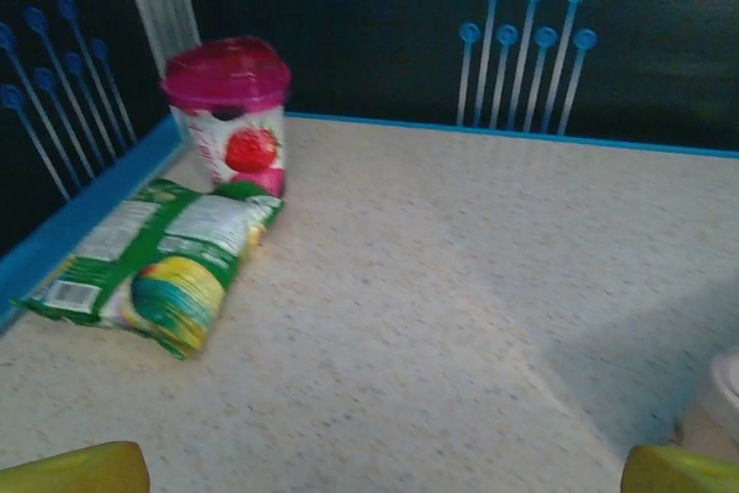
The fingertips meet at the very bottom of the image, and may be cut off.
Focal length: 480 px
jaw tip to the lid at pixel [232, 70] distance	33.9 cm
